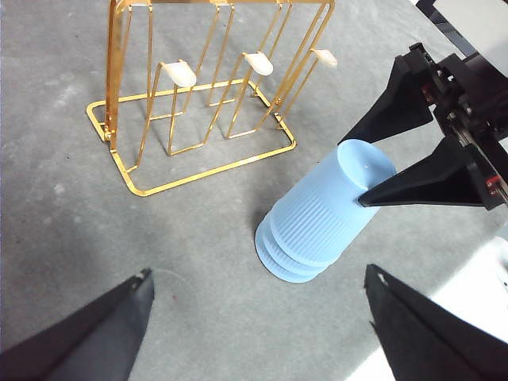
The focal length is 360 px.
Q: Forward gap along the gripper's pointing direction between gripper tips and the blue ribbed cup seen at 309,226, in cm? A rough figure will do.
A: Around 17cm.
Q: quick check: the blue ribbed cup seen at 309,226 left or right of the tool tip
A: Right.
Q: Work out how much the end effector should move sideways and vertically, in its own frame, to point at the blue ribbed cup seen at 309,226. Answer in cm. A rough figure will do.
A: 4cm right, then 7cm down.
